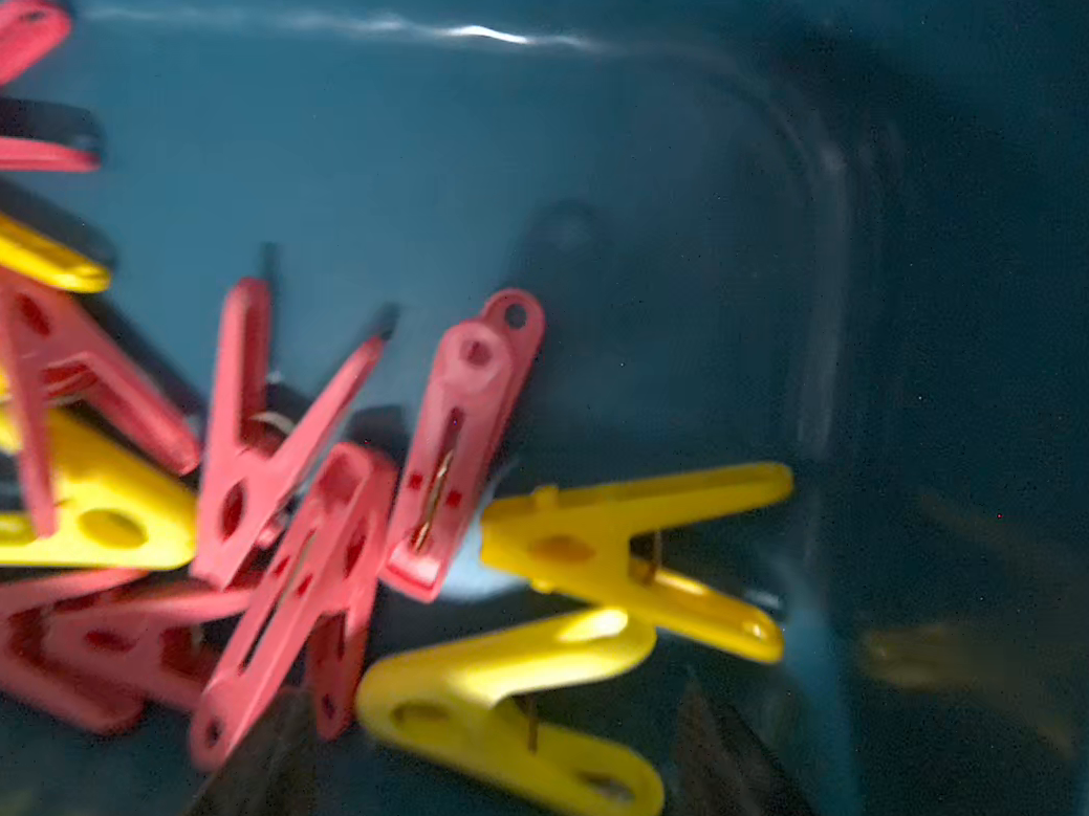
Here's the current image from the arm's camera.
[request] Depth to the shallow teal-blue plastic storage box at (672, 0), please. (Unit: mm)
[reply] about 114 millimeters
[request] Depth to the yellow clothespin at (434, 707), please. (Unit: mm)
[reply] about 137 millimeters
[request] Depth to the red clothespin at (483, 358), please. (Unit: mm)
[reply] about 114 millimeters
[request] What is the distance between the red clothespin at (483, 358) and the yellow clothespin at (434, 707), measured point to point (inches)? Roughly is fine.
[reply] about 3 inches
